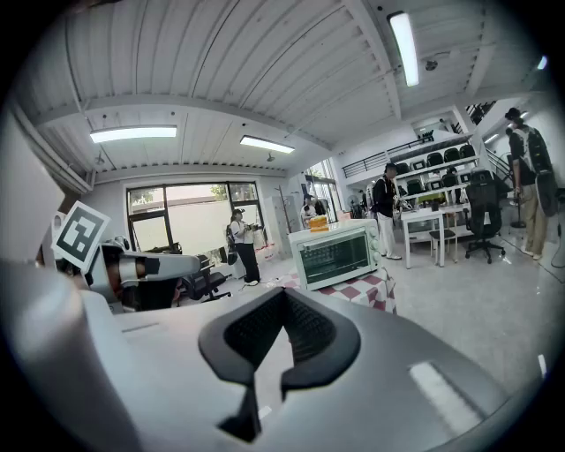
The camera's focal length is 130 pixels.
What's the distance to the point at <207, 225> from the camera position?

119.8 inches.

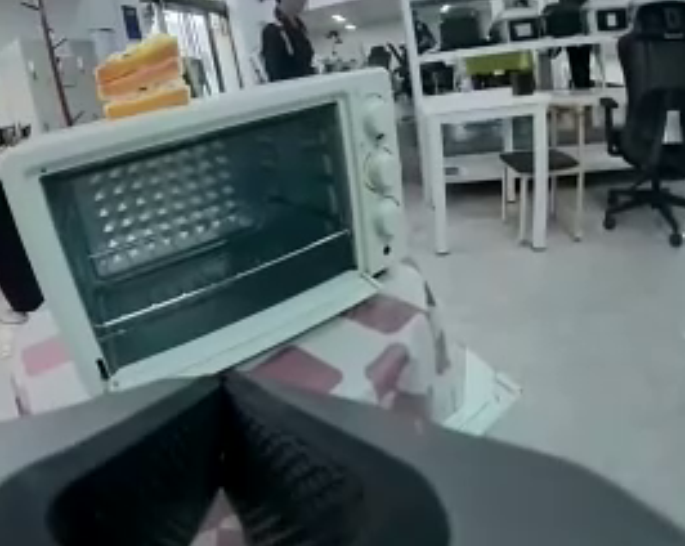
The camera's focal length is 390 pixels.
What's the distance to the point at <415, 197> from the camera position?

113.5 inches.

